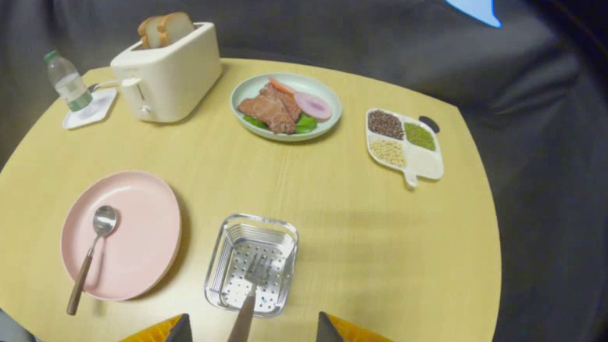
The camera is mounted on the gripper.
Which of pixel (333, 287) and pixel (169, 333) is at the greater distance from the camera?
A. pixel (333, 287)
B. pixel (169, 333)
A
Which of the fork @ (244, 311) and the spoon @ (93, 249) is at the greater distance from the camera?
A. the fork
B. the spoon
B
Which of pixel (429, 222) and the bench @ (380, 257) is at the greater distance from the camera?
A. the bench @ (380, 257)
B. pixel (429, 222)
B
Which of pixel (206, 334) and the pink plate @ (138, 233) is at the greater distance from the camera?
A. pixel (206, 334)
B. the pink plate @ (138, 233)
B
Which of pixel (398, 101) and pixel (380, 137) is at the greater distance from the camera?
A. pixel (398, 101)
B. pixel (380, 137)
A
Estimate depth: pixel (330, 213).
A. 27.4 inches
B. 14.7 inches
B
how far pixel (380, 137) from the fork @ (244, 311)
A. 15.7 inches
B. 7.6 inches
A
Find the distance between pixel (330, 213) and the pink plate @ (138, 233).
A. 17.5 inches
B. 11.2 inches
B
